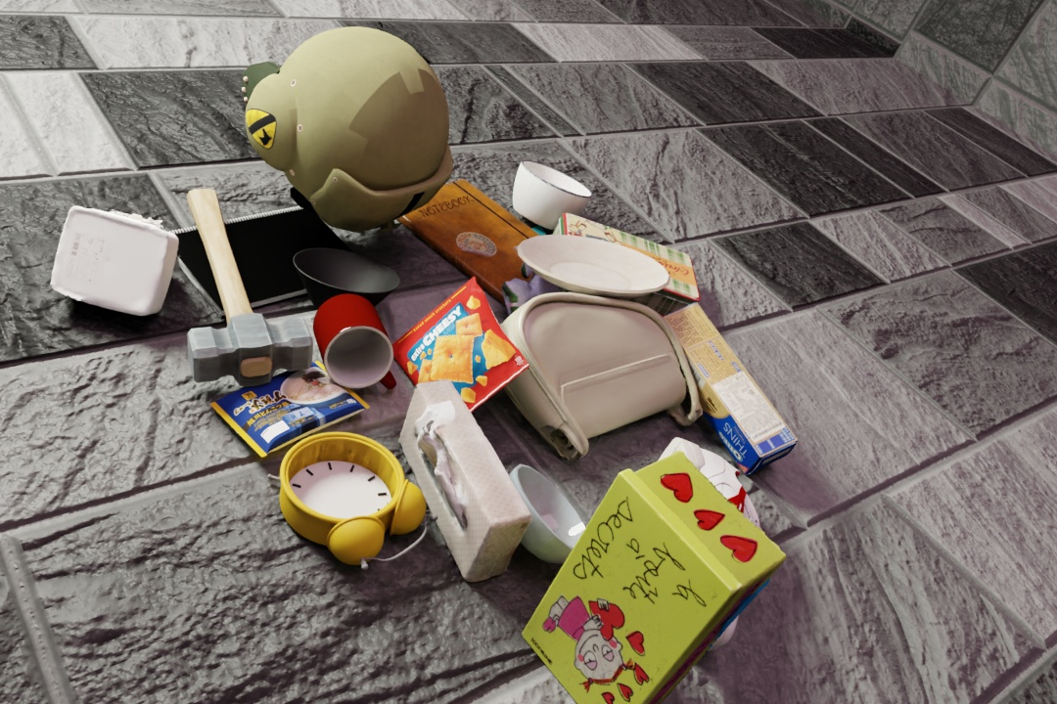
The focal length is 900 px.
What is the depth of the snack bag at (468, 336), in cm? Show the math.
Edge pixels: (413, 383), (495, 316)
True size ≈ 11.5 cm
Size in the image = √((495 - 413)² + (383 - 316)²) = 106 px
Depth = focal length · true size / size in the image = 900 · 11.5 / 106 = 97.6 cm
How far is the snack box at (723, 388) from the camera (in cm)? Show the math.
Edge pixels: (674, 312), (773, 461)
True size ≈ 21.2 cm
Size in the image = √((773 - 674)² + (461 - 312)²) = 179 px
Depth = focal length · true size / size in the image = 900 · 21.2 / 179 = 106.6 cm
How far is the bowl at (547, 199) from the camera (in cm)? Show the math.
Edge pixels: (516, 169), (586, 204)
True size ≈ 11.4 cm
Size in the image = √((586 - 516)² + (204 - 169)²) = 78 px
Depth = focal length · true size / size in the image = 900 · 11.4 / 78 = 131.5 cm
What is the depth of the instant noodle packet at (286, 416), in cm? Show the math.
Edge pixels: (211, 405), (368, 405)
True size ≈ 15.8 cm
Size in the image = 368 - 211 = 157 px
Depth = focal length · true size / size in the image = 900 · 15.8 / 157 = 90.6 cm
